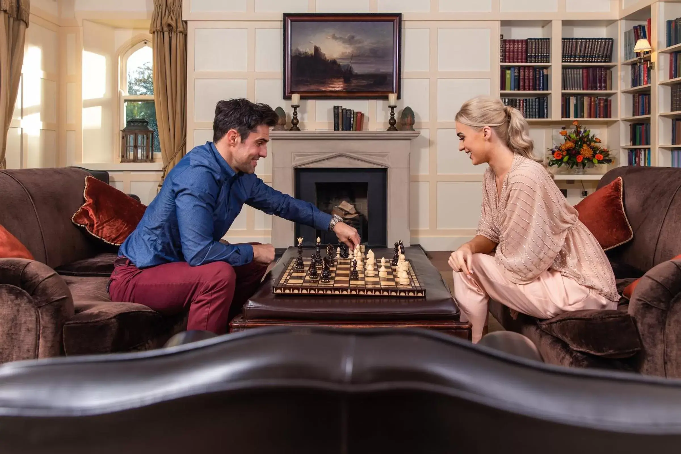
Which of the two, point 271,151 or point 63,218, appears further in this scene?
point 271,151

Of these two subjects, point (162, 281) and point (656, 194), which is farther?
point (656, 194)

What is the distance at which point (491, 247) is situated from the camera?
9.20 feet

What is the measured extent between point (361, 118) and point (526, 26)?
84.5 inches

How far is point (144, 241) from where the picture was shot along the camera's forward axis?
8.14 feet

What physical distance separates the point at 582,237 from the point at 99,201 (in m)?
2.62

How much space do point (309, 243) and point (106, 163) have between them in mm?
2517

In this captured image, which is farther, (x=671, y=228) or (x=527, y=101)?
(x=527, y=101)

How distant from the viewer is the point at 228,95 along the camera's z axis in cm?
627

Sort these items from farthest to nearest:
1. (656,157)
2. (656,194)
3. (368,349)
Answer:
(656,157) > (656,194) > (368,349)

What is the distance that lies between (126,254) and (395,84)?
13.8 feet

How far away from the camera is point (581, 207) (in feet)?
11.0

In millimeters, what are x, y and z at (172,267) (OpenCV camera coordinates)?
(-676, 163, 2373)

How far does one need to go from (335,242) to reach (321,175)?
0.72m

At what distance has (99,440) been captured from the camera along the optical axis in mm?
440

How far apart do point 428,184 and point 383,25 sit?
67.8 inches

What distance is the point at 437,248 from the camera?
20.9 feet

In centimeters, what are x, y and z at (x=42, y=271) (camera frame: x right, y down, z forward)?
(-96, 14, 189)

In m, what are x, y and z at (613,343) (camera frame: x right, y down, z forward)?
(0.86, 0.37, 1.86)

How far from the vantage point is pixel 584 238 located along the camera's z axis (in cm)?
237

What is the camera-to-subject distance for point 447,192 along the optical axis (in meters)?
6.32

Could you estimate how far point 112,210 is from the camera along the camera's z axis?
3477 mm

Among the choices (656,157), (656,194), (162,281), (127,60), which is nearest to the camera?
(162,281)
